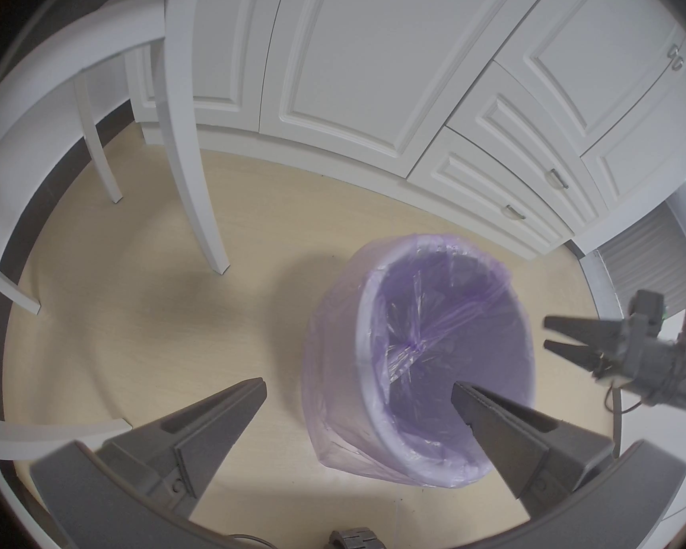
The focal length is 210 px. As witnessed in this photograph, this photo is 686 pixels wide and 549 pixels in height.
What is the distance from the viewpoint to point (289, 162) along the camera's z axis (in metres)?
0.527

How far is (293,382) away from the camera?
0.313m

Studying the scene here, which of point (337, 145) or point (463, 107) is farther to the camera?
point (337, 145)

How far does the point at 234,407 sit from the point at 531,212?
0.878 meters

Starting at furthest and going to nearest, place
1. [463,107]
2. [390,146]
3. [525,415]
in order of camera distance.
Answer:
[390,146]
[463,107]
[525,415]

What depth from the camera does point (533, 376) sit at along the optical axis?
0.533 ft

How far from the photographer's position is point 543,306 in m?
0.682

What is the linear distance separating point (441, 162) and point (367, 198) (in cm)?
22.7

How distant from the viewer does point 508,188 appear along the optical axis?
480 mm

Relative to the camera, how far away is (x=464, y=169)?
46.8 centimetres

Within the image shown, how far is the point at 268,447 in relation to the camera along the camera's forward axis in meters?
0.251

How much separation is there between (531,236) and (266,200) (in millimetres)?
954

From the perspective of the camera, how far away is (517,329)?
198 millimetres

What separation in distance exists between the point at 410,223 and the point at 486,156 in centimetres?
28.4

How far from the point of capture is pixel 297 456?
0.256 metres

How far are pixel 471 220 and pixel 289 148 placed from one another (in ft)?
2.055

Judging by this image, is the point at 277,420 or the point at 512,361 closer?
the point at 512,361

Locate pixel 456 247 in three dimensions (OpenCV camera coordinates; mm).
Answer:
(120, -30, 199)

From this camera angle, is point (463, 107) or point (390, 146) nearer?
point (463, 107)

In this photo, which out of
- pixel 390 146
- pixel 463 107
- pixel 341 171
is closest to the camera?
pixel 463 107

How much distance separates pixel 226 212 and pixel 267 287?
0.205m

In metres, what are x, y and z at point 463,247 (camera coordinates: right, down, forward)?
(0.129, -0.030, 0.199)

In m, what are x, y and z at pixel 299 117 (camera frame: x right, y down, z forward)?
(-0.106, -0.364, 0.409)
